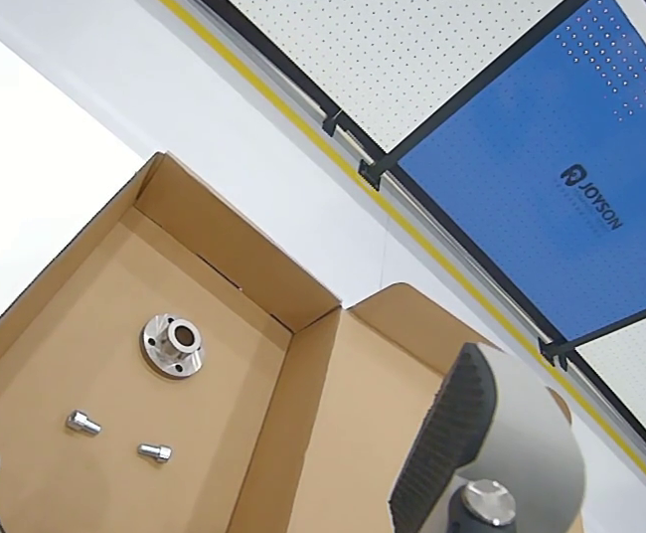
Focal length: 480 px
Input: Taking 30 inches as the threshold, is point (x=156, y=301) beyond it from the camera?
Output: no
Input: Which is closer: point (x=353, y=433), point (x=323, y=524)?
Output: Point (x=323, y=524), I think.
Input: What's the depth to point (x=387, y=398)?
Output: Estimated at 15 inches.
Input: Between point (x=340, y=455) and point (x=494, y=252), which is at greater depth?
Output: I'd go with point (x=494, y=252).
